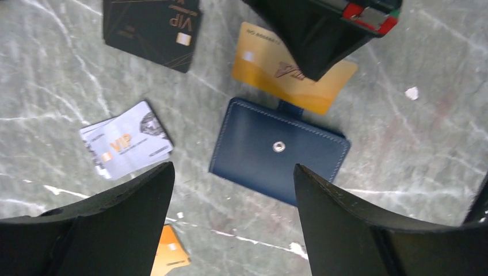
In the frame, which way do you look from the black card @ column 151, row 28 to find the wallet @ column 266, row 141: down or up?
down

which way from the thin orange-gold card @ column 266, row 69 is the gripper in the image, left or right?
left

Without touching the camera, which way should the black card @ column 151, row 28 be moved sideways so that it's centred horizontally in the frame?
right

Will moving the gripper forward by 7 centimeters undershoot the black card @ column 151, row 28 at the fingertips?
yes

